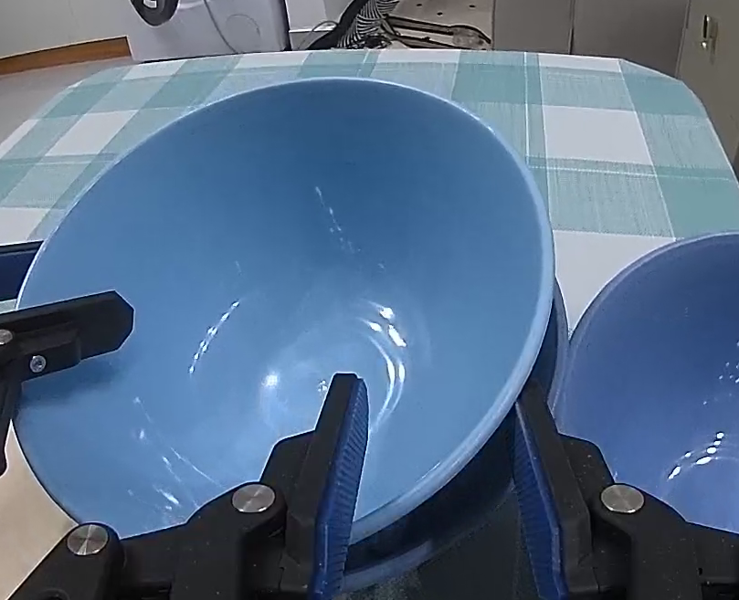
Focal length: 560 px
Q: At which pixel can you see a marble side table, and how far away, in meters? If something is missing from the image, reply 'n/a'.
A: n/a
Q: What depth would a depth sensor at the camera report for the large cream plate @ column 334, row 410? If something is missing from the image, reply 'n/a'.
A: n/a
